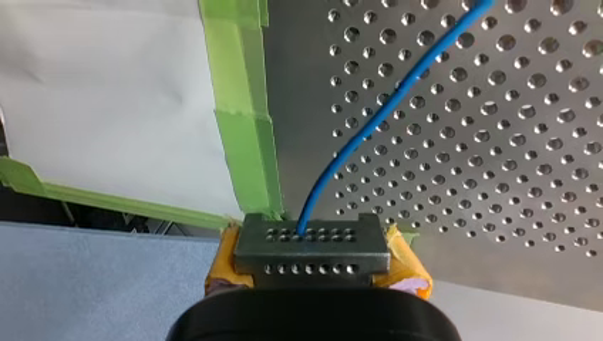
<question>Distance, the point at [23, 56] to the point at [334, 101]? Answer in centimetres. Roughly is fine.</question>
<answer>About 26cm.</answer>
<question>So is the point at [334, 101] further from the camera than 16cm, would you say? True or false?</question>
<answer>True.</answer>
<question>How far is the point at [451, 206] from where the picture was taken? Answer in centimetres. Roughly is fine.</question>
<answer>About 32cm.</answer>
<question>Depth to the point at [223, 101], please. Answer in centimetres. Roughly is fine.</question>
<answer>About 31cm.</answer>
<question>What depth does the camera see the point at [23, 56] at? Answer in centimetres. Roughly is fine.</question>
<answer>About 35cm.</answer>
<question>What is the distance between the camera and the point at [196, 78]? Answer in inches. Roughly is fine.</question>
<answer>About 12in.</answer>
